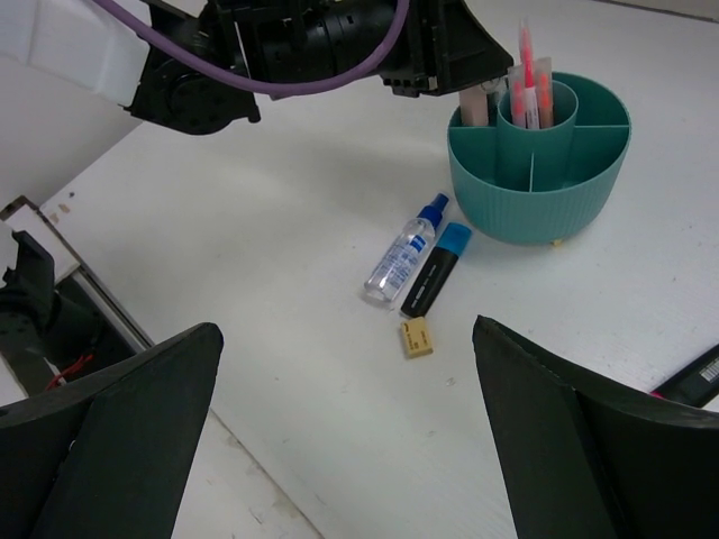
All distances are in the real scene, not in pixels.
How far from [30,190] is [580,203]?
756mm

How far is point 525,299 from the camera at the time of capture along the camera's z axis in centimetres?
40.1

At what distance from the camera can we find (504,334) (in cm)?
12.3

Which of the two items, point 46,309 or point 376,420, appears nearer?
point 376,420

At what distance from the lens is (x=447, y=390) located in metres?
0.377

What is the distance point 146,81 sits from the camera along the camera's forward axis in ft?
0.922

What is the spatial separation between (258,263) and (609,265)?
352mm

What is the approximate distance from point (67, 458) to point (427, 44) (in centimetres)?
32.1

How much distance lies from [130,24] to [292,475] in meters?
0.345

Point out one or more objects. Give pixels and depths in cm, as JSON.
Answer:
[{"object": "tan block", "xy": [416, 336], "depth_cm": 39.6}]

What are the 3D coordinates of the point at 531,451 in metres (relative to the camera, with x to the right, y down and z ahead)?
(0.038, 0.041, 0.100)

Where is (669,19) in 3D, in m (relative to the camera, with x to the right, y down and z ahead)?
(0.374, -0.309, 0.535)

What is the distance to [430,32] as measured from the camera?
0.302m

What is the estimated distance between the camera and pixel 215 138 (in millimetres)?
629

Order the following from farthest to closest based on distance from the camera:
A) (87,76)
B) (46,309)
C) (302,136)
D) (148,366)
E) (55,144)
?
(55,144), (302,136), (46,309), (87,76), (148,366)

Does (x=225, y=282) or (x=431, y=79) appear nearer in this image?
(x=431, y=79)

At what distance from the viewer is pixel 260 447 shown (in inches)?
15.39

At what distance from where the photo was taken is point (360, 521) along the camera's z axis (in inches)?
13.49
